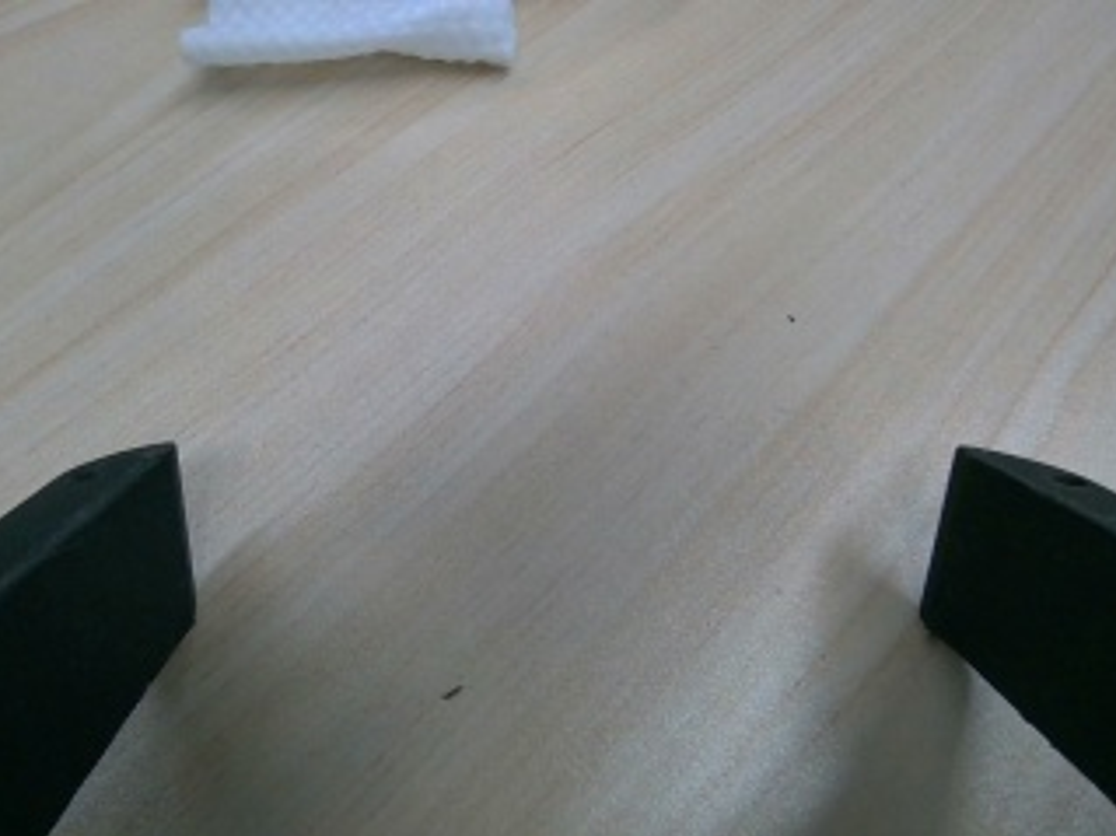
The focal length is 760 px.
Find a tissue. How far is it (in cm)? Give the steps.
Position in the image: (351, 33)
Edges: (183, 33), (516, 33)
Span in the image = 516 - 183 = 333 px
Real span ≈ 5.8 cm
Distance from the camera = focal length × real span / span in the image = 760 × 5.8 / 333 = 13.2 cm
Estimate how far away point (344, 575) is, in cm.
9.9
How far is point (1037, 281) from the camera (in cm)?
12.0
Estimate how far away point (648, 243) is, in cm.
12.4
